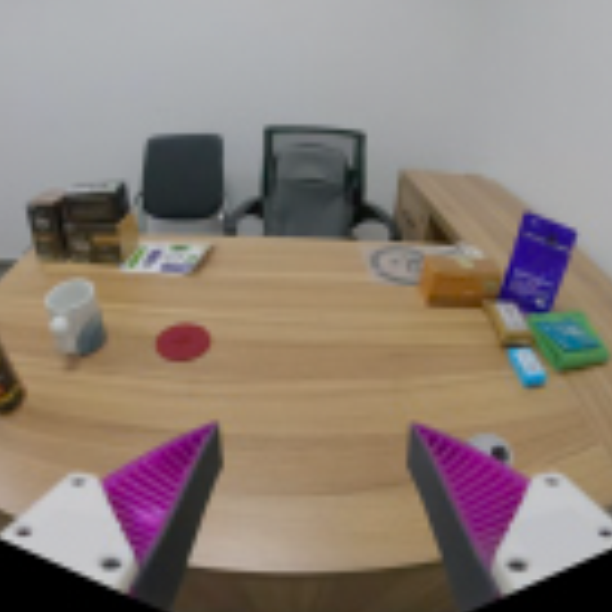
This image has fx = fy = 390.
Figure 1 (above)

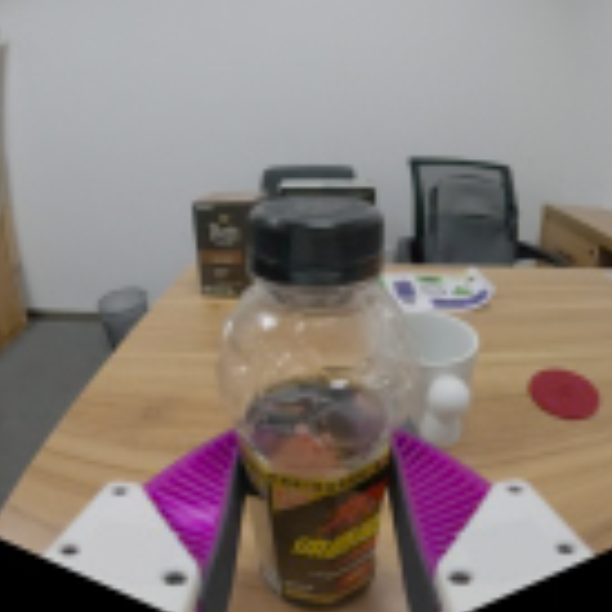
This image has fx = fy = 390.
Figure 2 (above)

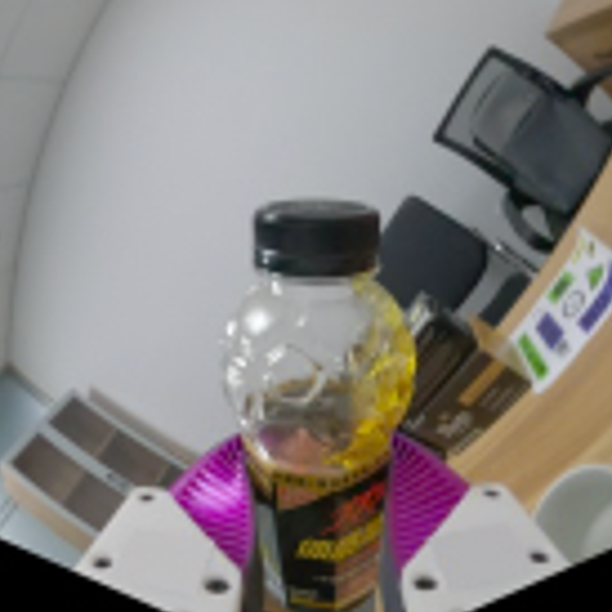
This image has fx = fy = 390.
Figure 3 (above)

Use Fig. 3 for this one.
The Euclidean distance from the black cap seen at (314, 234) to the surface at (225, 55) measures 170.6 centimeters.
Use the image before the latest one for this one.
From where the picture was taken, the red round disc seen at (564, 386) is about 35.9 centimeters away.
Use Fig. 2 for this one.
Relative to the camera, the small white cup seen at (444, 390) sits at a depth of 25.9 centimeters.
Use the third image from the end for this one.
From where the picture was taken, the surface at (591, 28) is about 72.3 centimeters away.
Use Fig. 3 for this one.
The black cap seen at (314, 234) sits 9.3 centimeters from the camera.
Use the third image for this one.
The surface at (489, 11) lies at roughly 111.6 centimeters from the camera.
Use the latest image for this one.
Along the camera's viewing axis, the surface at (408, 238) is 133.9 centimeters out.
